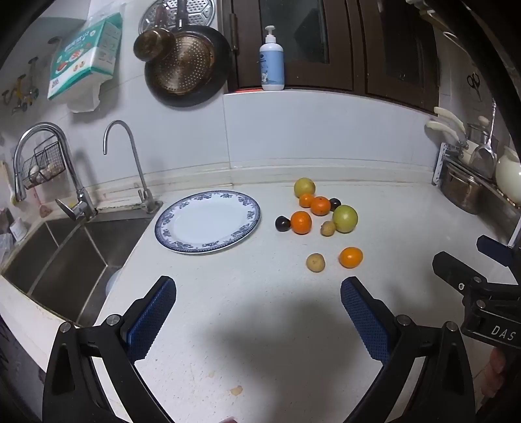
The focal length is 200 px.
To grasp the orange at (301, 221), the gripper must open about 1.4 inches.
Of the two, the blue-and-white patterned plate at (210, 221) and the tap at (87, 207), the farther is the tap.
Of the orange at (301, 221) and the rough brown round fruit at (315, 262), the shallower in depth is the rough brown round fruit.
